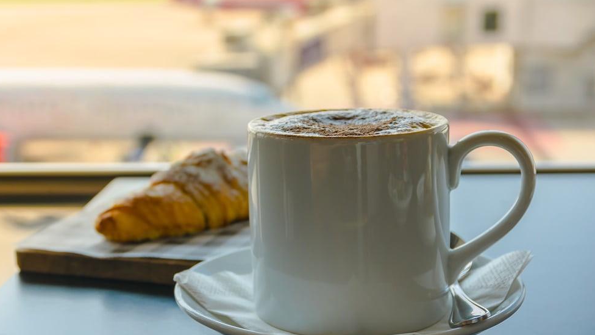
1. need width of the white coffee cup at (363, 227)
About 8.8 centimetres
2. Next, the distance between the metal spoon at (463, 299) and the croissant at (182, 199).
About 20.3 centimetres
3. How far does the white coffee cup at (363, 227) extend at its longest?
About 12.6 centimetres
